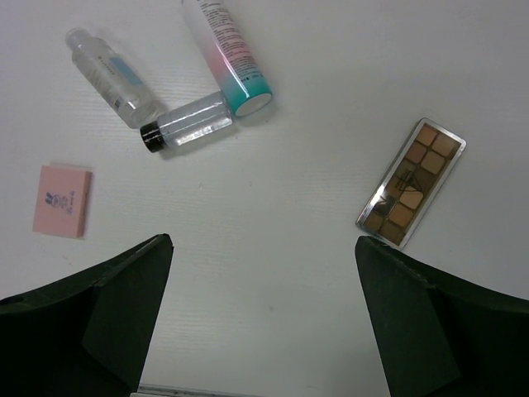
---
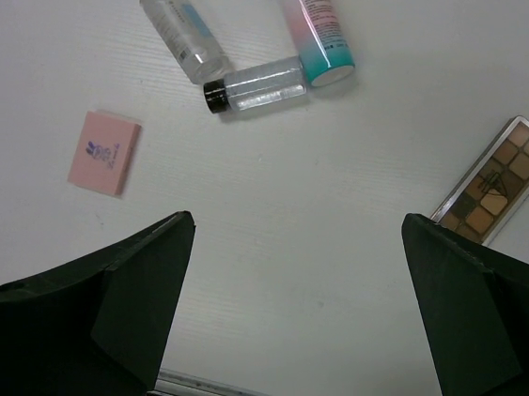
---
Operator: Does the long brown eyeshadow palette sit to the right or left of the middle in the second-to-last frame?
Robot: Right
